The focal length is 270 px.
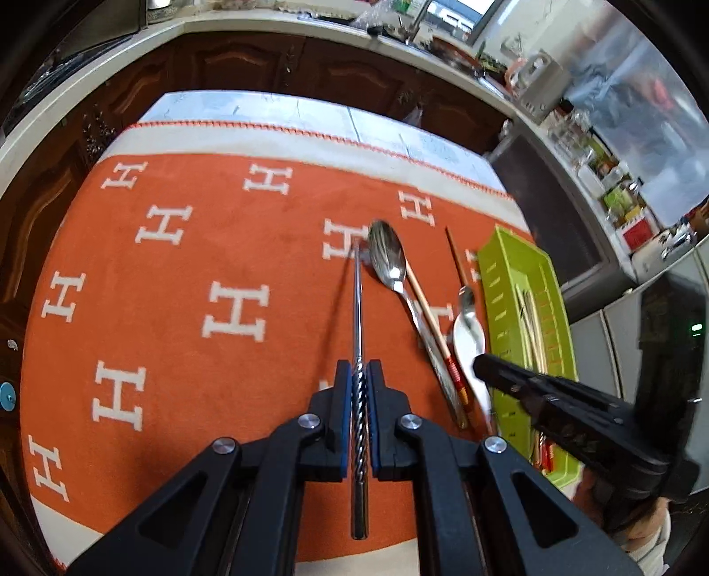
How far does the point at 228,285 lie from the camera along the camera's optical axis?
192 mm

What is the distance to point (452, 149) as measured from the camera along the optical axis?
453mm

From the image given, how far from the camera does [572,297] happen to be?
1.769ft

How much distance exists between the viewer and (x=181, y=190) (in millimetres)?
210

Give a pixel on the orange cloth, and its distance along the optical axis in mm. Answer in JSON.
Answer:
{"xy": [186, 283], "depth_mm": 180}

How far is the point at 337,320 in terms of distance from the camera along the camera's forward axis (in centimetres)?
21.2

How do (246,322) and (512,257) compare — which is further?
(512,257)

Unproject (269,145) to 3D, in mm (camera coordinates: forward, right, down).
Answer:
(274, -99, -182)

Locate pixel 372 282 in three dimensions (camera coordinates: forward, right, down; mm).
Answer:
(238, 16, -15)

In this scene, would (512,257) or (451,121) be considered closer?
(512,257)

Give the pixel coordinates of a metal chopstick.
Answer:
[357, 310]

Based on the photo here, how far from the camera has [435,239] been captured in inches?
11.57

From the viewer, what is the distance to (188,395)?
5.89 inches

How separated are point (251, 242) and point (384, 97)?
28.63 inches

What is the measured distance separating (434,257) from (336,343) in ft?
0.486

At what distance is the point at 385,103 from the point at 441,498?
0.894m

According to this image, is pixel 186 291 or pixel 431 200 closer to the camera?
pixel 186 291

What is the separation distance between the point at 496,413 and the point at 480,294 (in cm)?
13.2

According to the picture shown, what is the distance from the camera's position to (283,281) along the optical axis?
21.0 centimetres
